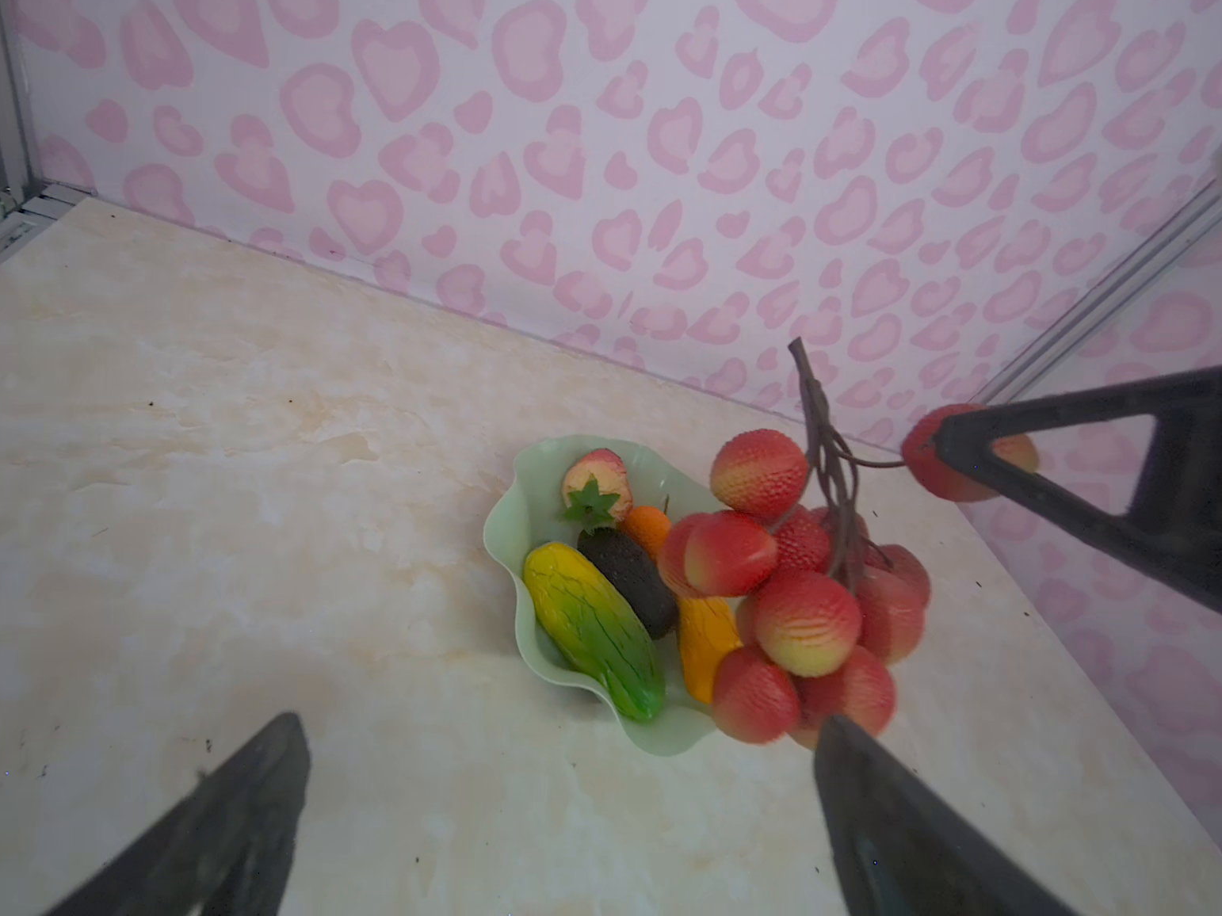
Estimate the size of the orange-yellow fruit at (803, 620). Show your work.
Actual span ≈ 3.5 cm
Edges: (775, 662), (831, 580)
Apparent span = sqrt((831 - 775)^2 + (662 - 580)^2) = 99 px
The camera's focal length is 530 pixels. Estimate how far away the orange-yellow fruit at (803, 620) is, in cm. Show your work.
Depth = focal length * actual span / apparent span = 530 * 3.5 / 99 = 18.7 cm
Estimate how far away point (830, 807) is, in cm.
9.0
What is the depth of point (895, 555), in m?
0.249
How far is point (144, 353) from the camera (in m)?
0.390
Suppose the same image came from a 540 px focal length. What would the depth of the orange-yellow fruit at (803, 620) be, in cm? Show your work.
Depth = focal length * actual span / apparent span = 540 * 3.5 / 99 = 19.1 cm
